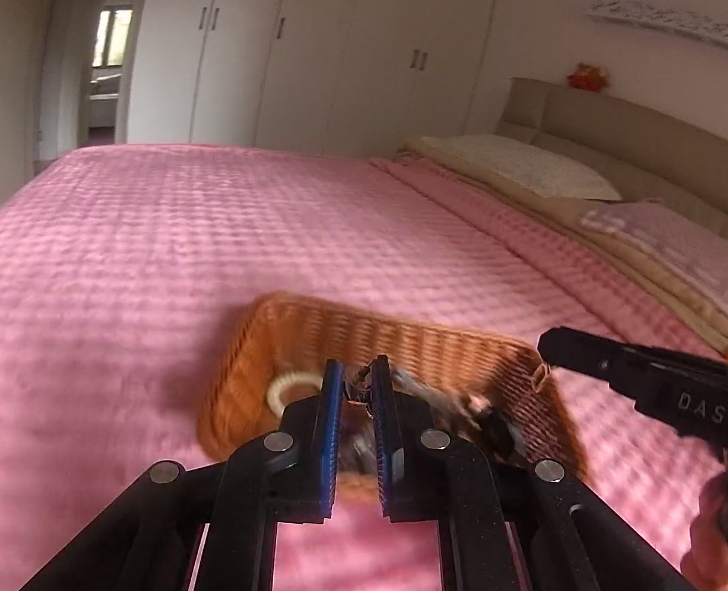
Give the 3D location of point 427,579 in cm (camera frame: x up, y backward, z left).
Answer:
(-19.2, -19.2, -4.3)

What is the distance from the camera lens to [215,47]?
1.419m

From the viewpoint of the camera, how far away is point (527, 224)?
36.44 inches

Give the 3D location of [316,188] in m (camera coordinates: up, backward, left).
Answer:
(0.265, -0.881, 0.118)

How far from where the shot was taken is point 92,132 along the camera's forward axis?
3222 millimetres

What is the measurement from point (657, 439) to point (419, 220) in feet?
2.179

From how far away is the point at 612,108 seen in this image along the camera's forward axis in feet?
3.825

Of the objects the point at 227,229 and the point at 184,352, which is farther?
the point at 227,229

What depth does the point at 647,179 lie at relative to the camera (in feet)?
3.459

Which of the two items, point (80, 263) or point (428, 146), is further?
point (428, 146)

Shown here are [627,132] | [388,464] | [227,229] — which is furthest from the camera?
[627,132]

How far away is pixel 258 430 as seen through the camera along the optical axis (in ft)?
0.840

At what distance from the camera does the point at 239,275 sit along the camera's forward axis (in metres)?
0.457

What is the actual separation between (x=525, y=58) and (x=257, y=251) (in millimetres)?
2091

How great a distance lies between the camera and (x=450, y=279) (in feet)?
1.958

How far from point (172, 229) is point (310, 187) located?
0.432 meters

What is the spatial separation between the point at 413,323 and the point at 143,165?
2.737 feet

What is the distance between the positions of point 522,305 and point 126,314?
577 mm

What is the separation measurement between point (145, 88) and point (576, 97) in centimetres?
207.6

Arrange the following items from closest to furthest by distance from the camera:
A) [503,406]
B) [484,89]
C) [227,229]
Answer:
[503,406] → [227,229] → [484,89]

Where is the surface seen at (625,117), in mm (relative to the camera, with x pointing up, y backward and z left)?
(726, -1121, -1099)

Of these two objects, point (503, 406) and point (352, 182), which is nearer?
point (503, 406)

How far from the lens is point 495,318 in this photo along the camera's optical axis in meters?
0.520
